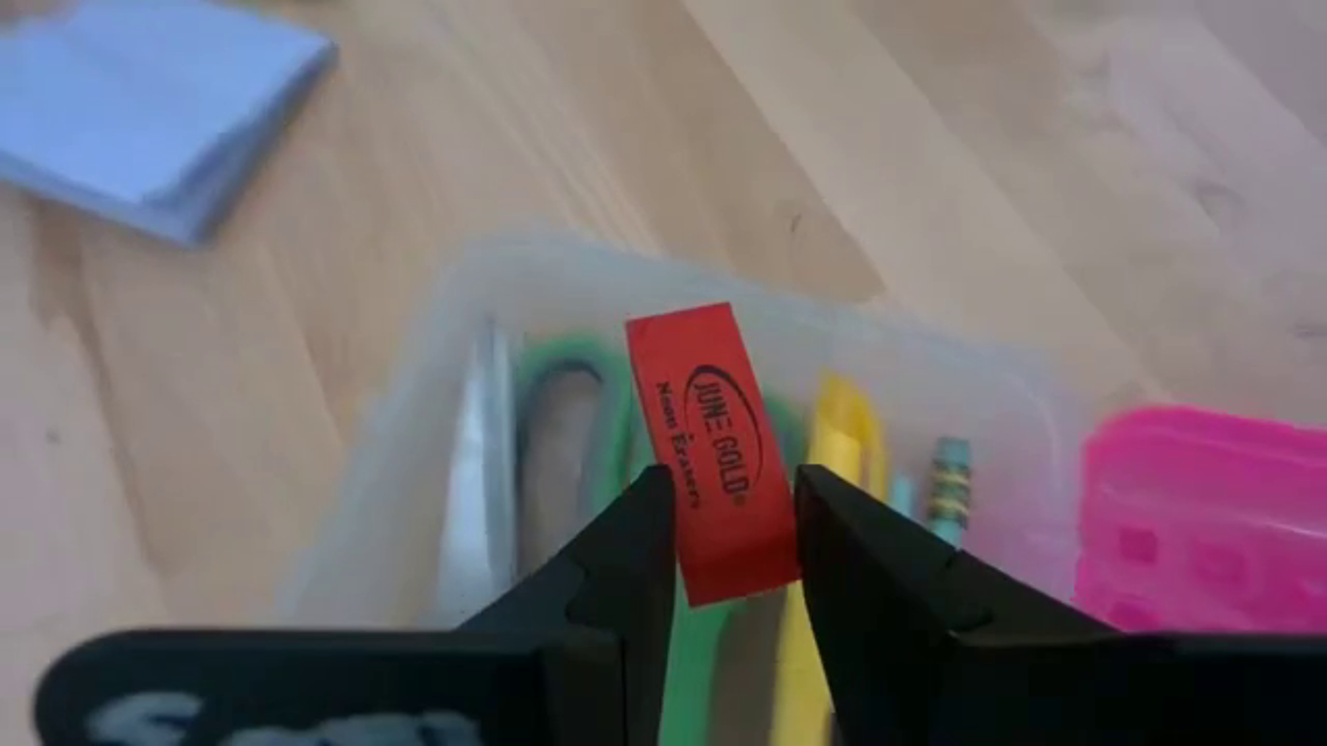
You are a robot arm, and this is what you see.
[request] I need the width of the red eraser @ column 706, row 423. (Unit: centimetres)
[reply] Roughly 1.8 centimetres.
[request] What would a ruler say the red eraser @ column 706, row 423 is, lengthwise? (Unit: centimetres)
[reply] That's around 4.9 centimetres.
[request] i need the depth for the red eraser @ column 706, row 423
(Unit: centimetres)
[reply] 11.2 centimetres from the camera.
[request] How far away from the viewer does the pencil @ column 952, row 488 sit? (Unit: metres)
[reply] The pencil @ column 952, row 488 sits about 0.144 metres away.
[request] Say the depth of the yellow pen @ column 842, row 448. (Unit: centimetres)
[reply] I'd estimate 13.7 centimetres.
